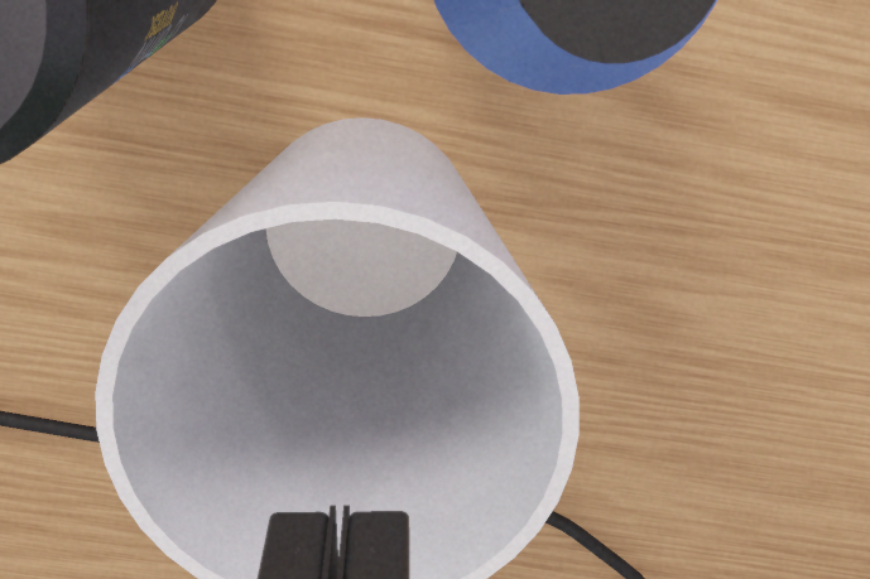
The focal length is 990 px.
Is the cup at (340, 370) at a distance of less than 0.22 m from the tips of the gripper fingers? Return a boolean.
true
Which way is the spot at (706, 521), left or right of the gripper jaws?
right
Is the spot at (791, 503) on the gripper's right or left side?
right
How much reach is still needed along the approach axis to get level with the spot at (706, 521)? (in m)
0.153 m
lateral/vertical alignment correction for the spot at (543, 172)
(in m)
0.047 m right, 0.007 m up
